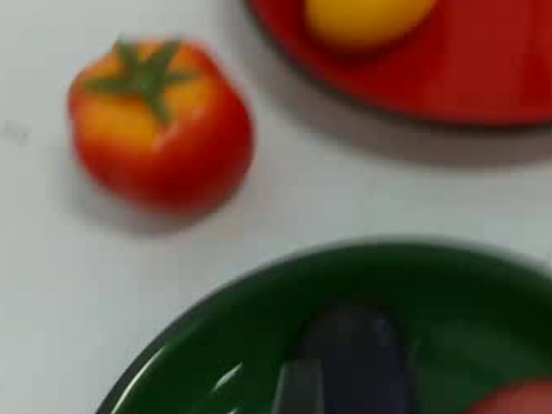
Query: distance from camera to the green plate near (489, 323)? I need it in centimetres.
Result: 35.4cm.
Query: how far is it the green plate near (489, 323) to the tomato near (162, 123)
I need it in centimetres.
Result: 13.6cm.
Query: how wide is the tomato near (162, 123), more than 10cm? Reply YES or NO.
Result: NO.
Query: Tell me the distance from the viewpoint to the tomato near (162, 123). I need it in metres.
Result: 0.357m.
